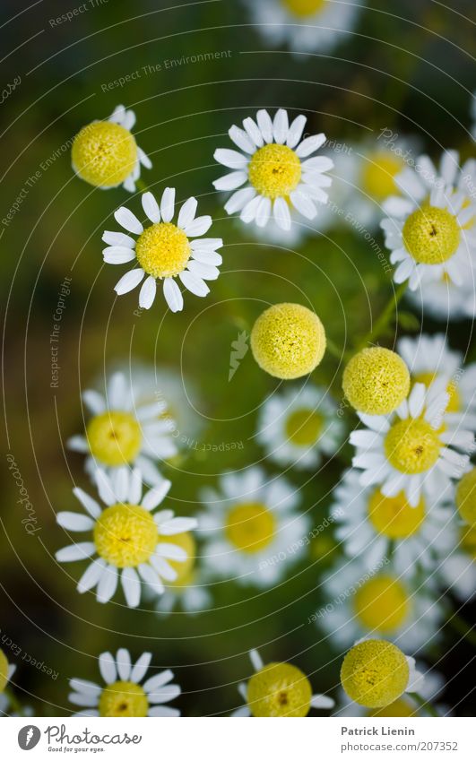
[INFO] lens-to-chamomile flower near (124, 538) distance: 4.7 in
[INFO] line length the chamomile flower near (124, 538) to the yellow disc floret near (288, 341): 1.3 in
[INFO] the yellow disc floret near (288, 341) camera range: 4.4 in
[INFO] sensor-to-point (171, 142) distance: 5.0 in
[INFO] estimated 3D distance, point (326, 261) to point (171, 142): 1.0 in
